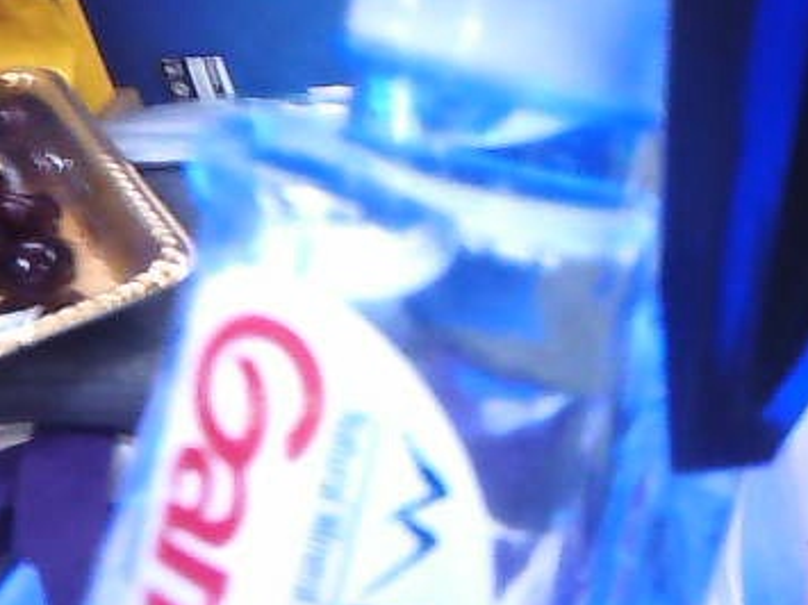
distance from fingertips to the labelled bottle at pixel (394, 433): 0.031 m.
